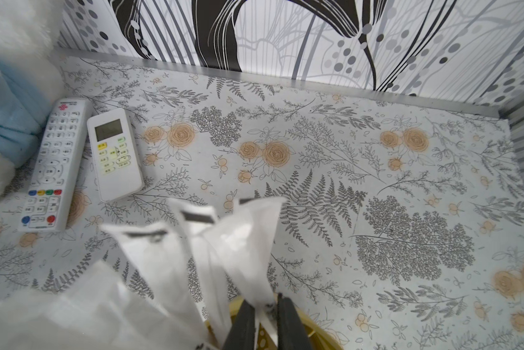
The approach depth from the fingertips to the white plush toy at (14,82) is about 21.0 cm.
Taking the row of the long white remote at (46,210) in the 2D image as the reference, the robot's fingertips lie below it.
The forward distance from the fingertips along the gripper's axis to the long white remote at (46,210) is 16.0 cm.
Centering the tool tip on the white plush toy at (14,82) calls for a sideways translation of 29.9 cm left.
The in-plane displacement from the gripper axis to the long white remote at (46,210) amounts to 27.7 cm left and 5.2 cm down.
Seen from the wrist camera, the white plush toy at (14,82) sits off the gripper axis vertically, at 8.2 cm up.
